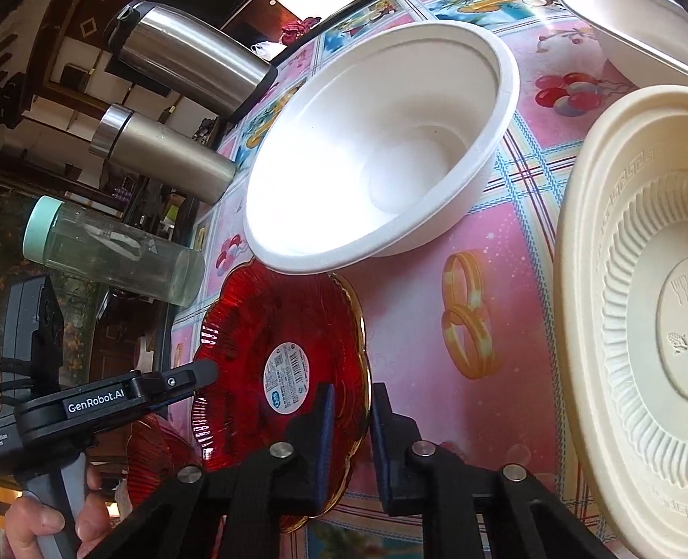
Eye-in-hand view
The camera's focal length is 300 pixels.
distance camera the spot at (162, 207)
[A] 97.5 centimeters [B] 264.6 centimeters [C] 160.6 centimeters [D] 435.8 centimeters

[C]

Give the depth of the spot at (251, 556) relative to the camera.
[A] 2.0 centimeters [B] 3.7 centimeters

[B]

Is the spot at (419, 403) at less than 9 centimeters from the camera?
[A] No [B] Yes

[A]

Tell me by how much the spot at (210, 355) is farther from the camera than the spot at (127, 381).
[A] 12.2 centimeters [B] 8.4 centimeters [C] 5.8 centimeters

[B]

I'd like the distance from the camera to the spot at (272, 172).
[A] 68.6 centimeters [B] 16.5 centimeters [C] 33.7 centimeters [D] 8.1 centimeters

[B]

Tell me the distance from the viewpoint to the spot at (329, 78).
[A] 3.5 centimeters [B] 16.1 centimeters [C] 9.7 centimeters [D] 5.9 centimeters

[B]

